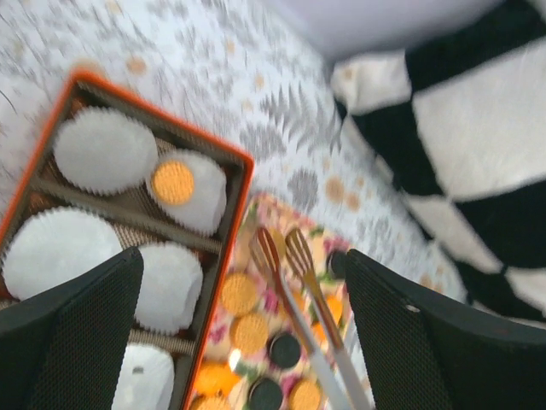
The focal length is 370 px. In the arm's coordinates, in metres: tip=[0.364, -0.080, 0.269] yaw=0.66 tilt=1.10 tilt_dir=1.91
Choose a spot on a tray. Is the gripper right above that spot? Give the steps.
Tray: pixel (129, 209)
Spot straight below the gripper: (110, 257)
Offset right in the image ≈ 0.015 m
Offset up in the image ≈ 0.049 m
Image right, in the arm's axes = (cos(yaw), sin(yaw)) = (cos(0.66), sin(0.66)) = (0.790, 0.613)
Image up, in the arm's axes = (-sin(yaw), cos(yaw)) = (-0.613, 0.790)
Move = offset right × image right + offset up × image up = 0.015 × (0.790, 0.613) + 0.049 × (-0.613, 0.790) = (-0.018, 0.048) m
Target = tip + move = (0.364, -0.080) + (-0.018, 0.048) = (0.346, -0.032) m
Length of the move = √((-0.018)² + 0.048²) = 0.051 m
Lined up (within 0.02 m)? 0.051 ≥ 0.02, so no
